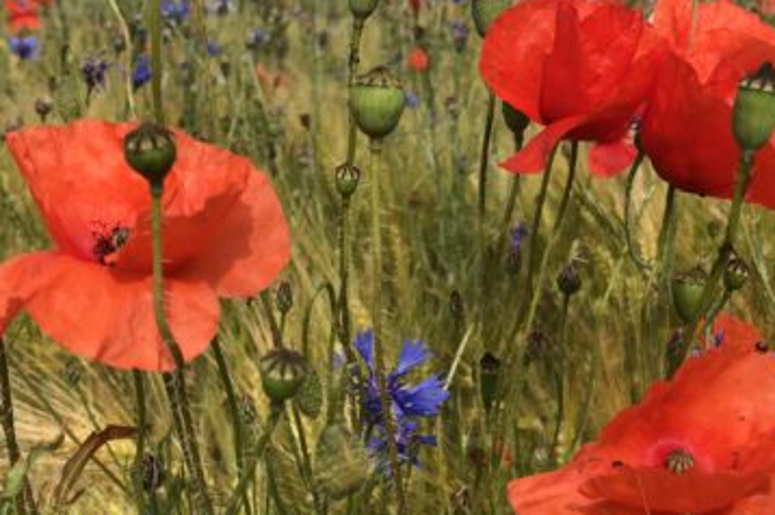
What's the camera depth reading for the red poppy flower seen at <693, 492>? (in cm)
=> 37.1 centimeters
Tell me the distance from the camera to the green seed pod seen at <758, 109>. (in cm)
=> 36.6 centimeters
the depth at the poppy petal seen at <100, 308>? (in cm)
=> 37.4 centimeters
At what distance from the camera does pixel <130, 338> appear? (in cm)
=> 37.3 centimeters
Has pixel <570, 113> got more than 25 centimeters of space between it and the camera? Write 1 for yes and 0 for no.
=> 1
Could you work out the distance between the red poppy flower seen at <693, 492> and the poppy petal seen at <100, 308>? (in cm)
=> 13.4 centimeters
